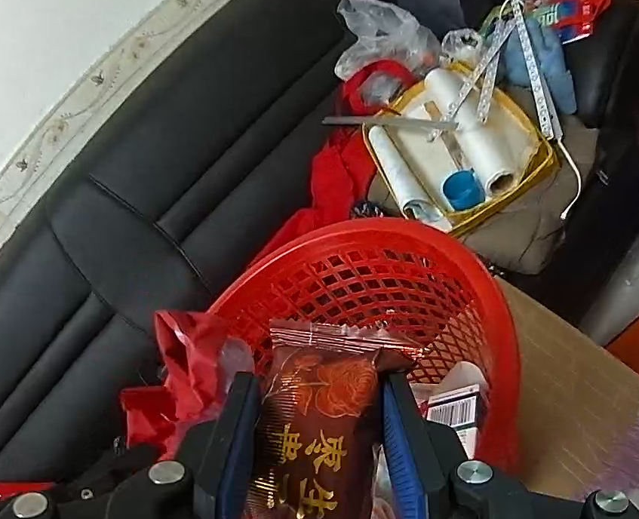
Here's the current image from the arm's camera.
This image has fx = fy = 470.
The distance from the dark red snack packet at 314,455 to the black sofa at 126,198 is 938 millimetres.
In this image, the depth of the cluttered yellow tray at 458,153 is roughly 692 millimetres.
Straight-line distance, the cluttered yellow tray at 458,153 to pixel 150,244: 639 millimetres.
Comparing how far the red wrapper at 190,357 and the black sofa at 126,198 are from the camera, the farther is the black sofa.
